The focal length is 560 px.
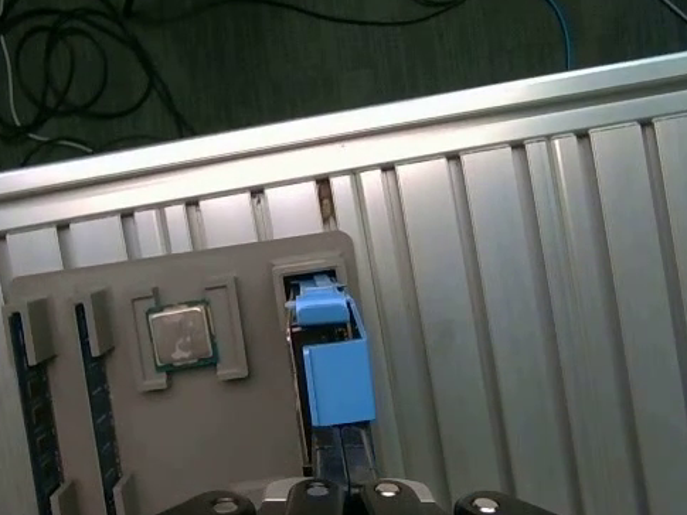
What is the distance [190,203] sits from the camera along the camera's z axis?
1.097 ft

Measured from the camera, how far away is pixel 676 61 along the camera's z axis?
0.343 m

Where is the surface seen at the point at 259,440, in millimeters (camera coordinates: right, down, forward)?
(-50, 109, 333)

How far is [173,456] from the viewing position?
0.331 metres

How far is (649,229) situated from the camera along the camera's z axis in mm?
350

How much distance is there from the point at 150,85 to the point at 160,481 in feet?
3.252

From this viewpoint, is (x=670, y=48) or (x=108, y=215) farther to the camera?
(x=670, y=48)

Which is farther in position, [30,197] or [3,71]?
[3,71]

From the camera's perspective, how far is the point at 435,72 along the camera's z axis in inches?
45.94

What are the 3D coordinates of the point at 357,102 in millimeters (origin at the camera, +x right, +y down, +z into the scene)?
(29, -324, 1161)

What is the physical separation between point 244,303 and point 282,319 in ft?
0.080

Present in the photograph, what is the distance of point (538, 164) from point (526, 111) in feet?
0.111

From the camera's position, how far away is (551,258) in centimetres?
34.8

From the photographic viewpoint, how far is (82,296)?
30.0 cm

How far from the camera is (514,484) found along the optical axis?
0.352 metres

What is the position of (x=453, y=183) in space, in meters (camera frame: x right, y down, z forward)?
(0.067, -0.046, 0.344)

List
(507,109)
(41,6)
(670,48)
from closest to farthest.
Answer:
1. (507,109)
2. (41,6)
3. (670,48)

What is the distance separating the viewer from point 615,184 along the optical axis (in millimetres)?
347

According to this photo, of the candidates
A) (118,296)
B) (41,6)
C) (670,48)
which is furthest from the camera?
(670,48)

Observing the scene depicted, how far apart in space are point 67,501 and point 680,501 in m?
0.368

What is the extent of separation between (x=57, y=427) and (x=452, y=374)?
0.239 meters

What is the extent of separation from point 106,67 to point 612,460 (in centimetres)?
114.9
